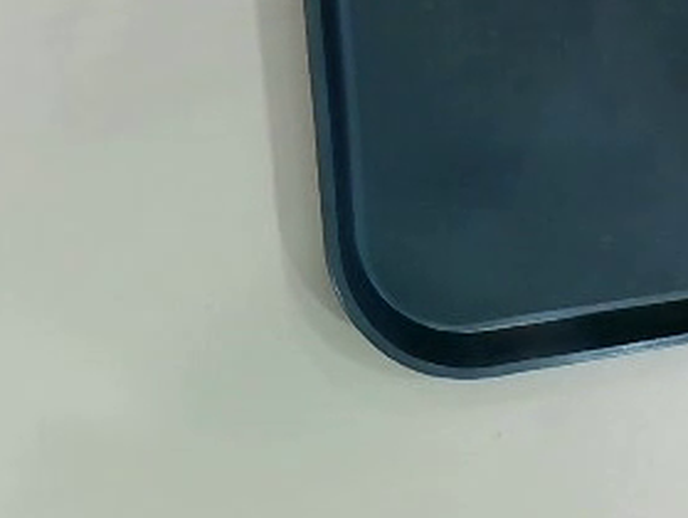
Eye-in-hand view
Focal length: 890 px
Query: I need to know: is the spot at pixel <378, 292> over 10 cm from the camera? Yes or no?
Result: yes
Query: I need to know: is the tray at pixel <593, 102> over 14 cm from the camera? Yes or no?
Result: yes
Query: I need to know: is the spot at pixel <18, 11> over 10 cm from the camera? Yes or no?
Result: yes
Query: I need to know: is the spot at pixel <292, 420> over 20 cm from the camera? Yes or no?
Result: yes
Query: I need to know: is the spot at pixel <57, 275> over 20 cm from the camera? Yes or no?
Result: yes
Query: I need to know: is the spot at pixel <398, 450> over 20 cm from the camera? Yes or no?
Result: yes
